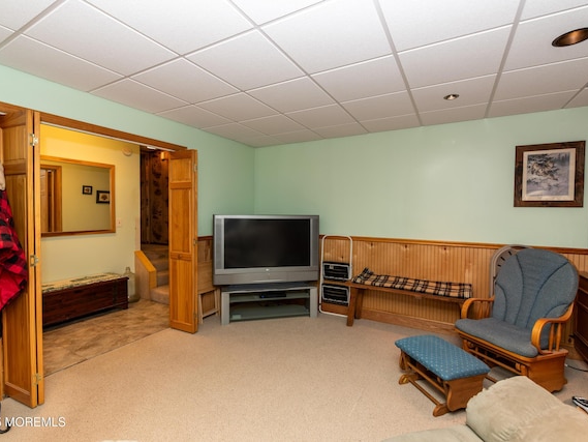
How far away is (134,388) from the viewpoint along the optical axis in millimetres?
2488

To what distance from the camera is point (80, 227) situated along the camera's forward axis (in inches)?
176

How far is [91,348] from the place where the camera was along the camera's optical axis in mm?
3212

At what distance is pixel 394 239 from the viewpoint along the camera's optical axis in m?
4.04

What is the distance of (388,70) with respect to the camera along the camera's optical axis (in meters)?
2.30

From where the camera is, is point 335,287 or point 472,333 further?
point 335,287

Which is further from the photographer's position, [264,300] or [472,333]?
[264,300]

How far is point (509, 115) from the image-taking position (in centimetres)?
336

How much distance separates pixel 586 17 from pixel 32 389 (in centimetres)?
418

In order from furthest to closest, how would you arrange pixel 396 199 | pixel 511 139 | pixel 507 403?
1. pixel 396 199
2. pixel 511 139
3. pixel 507 403

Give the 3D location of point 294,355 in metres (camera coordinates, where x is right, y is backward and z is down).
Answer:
(0.00, -3.09, 1.35)

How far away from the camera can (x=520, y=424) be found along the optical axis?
4.01 ft

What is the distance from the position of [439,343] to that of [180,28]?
296 cm

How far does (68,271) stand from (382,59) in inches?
186

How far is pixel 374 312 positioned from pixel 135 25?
388 cm

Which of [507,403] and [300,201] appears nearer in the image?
[507,403]

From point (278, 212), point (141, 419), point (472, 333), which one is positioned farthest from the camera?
point (278, 212)

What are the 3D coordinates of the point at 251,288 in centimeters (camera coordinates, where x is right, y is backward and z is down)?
(-56, -408, 89)

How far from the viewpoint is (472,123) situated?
356 centimetres

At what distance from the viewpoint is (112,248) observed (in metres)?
4.81

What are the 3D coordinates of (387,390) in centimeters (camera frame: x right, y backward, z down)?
(75, -249, 137)

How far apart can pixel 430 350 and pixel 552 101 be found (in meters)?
2.61

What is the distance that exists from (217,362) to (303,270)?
1.68m
